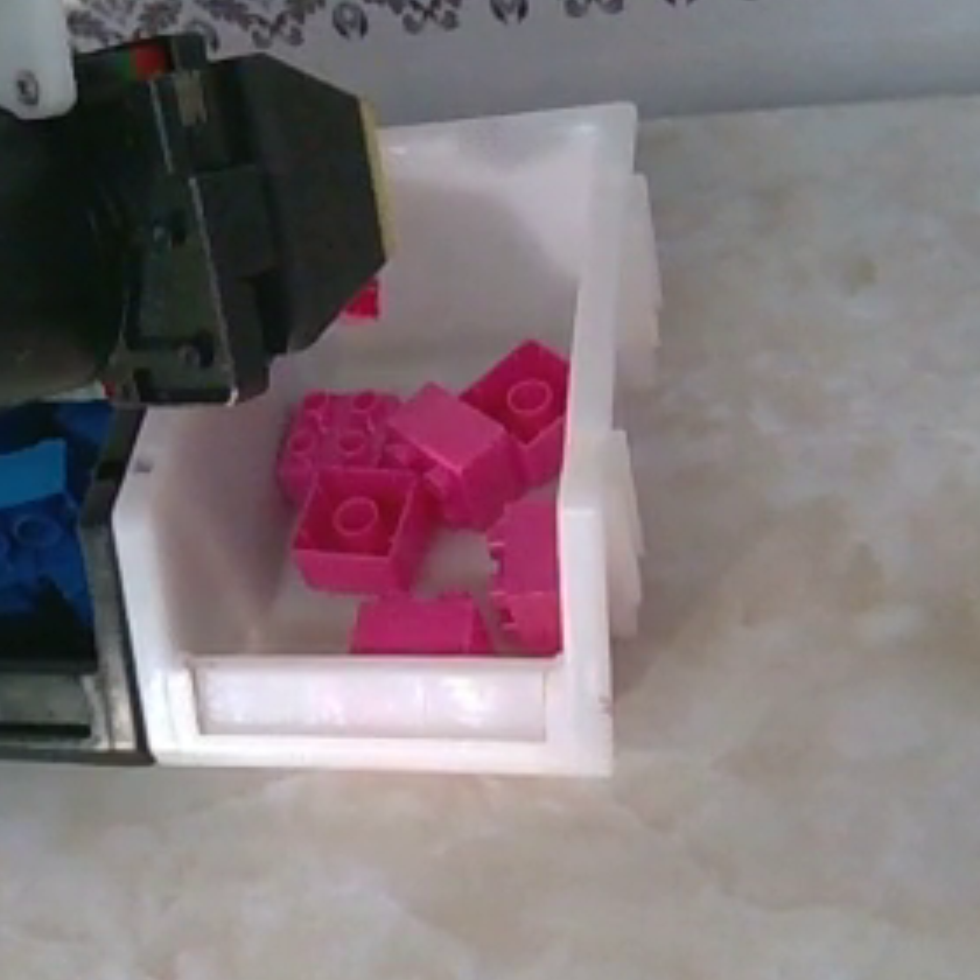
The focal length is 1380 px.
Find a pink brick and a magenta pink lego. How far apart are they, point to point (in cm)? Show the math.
Pink brick: at (397, 624), depth: about 35.7 cm
Magenta pink lego: at (526, 572), depth: about 35.7 cm
Offset in the image plane: about 3.6 cm
Depth offset = 35.7 - 35.7 = 0.0 cm
Distance = sqrt(offset in the image plane^2 + depth offset^2) = sqrt(3.6^2 + 0.0^2) = 3.6 cm
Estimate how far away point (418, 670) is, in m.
0.335
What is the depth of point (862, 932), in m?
0.320
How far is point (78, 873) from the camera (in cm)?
38.1
